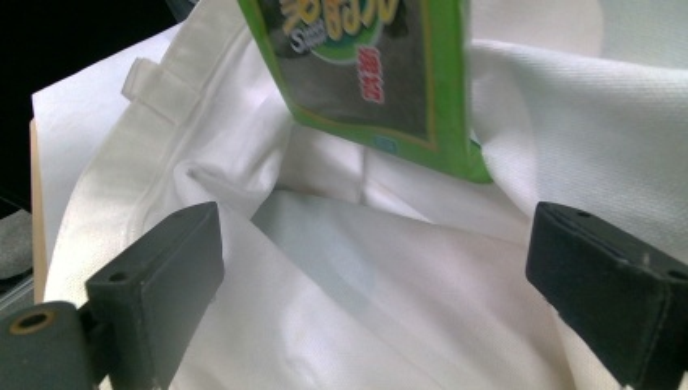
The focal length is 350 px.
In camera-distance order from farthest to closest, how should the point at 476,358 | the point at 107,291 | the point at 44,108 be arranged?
1. the point at 44,108
2. the point at 476,358
3. the point at 107,291

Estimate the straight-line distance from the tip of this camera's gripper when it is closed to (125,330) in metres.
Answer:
0.072

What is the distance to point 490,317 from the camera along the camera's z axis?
5.52 inches

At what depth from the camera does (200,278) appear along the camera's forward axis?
8.0 cm

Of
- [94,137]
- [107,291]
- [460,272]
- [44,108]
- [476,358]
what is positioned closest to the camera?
[107,291]

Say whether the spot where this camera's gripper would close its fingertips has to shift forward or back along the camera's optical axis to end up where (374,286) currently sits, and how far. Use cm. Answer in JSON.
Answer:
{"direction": "forward", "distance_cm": 4.7}

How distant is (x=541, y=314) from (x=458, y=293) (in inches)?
1.23

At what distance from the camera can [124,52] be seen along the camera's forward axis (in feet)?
1.594

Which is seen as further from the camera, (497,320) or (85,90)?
(85,90)

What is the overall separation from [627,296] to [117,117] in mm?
437

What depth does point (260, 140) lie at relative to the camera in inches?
7.15

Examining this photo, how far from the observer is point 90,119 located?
388 millimetres

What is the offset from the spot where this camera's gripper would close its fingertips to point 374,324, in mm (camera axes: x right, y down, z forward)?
(4, 49, 38)

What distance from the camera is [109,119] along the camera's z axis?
375 mm

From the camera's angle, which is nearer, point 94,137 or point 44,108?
point 94,137

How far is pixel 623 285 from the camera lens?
0.064m

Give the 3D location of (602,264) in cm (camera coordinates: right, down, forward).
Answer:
(5.1, 1.4, 6.8)

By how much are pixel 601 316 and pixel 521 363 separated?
2.78 inches

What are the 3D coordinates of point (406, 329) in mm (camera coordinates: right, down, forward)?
(26, 56, 146)

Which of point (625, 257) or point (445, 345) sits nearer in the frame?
point (625, 257)

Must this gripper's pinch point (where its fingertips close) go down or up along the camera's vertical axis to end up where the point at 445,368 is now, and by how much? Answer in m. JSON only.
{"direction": "down", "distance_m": 0.059}

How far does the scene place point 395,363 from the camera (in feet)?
0.454

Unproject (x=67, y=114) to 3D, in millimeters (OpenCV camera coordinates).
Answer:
(-326, -94, 413)

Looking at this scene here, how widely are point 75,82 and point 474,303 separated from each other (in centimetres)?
55.3

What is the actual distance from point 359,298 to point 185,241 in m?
0.100

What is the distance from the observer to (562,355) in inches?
4.97

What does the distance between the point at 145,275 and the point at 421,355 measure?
0.370 feet
